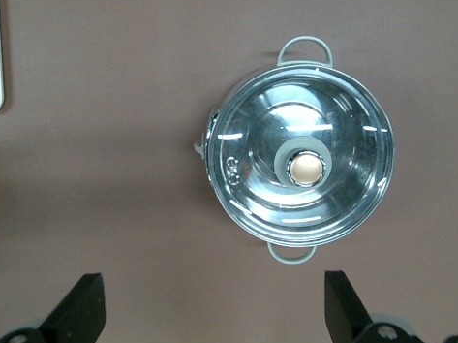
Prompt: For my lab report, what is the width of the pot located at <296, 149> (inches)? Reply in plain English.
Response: To fit around the pot located at <296, 149>, the fingers should spread 9.4 inches.

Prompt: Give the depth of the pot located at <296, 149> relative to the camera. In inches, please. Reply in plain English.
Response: Measured from the camera, the pot located at <296, 149> is 17.5 inches away.

